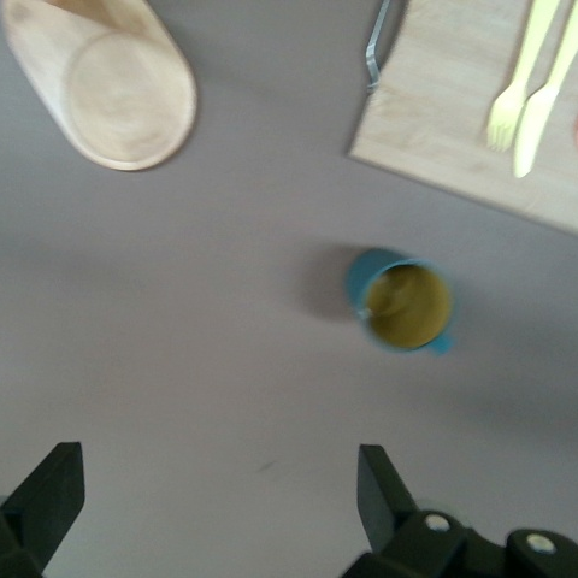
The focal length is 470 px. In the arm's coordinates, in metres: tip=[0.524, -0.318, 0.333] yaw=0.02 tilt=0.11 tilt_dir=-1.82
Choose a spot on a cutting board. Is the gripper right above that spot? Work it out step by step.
Cutting board: pixel (453, 59)
Going straight down, the gripper lands at: (249, 290)
Offset right in the image ≈ 0.193 m
Offset up in the image ≈ 0.219 m
Image right, in the arm's axes = (cos(yaw), sin(yaw)) = (cos(0.02), sin(0.02)) = (1.000, 0.020)
Image up, in the arm's axes = (-sin(yaw), cos(yaw)) = (-0.020, 1.000)
Move = offset right · image right + offset up · image up = 0.193 · (1.000, 0.020) + 0.219 · (-0.020, 1.000) = (0.189, 0.223) m
New position = tip + move = (0.524, -0.318) + (0.189, 0.223) = (0.713, -0.095) m
Length of the move = √(0.189² + 0.223²) = 0.292 m
Lined up (within 0.02 m)? 0.292 ≥ 0.02, so no
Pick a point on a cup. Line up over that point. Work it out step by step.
Cup: pixel (399, 295)
Going straight down, the gripper lands at: (249, 290)
Offset right in the image ≈ 0.157 m
Offset up in the image ≈ -0.006 m
Image right, in the arm's axes = (cos(yaw), sin(yaw)) = (cos(0.02), sin(0.02)) = (1.000, 0.020)
Image up, in the arm's axes = (-sin(yaw), cos(yaw)) = (-0.020, 1.000)
Move = offset right · image right + offset up · image up = 0.157 · (1.000, 0.020) + (-0.006) · (-0.020, 1.000) = (0.157, -0.003) m
New position = tip + move = (0.524, -0.318) + (0.157, -0.003) = (0.681, -0.321) m
Length of the move = √(0.157² + (-0.003)²) = 0.157 m
Lined up already (within 0.02 m)? 0.157 ≥ 0.02, so no
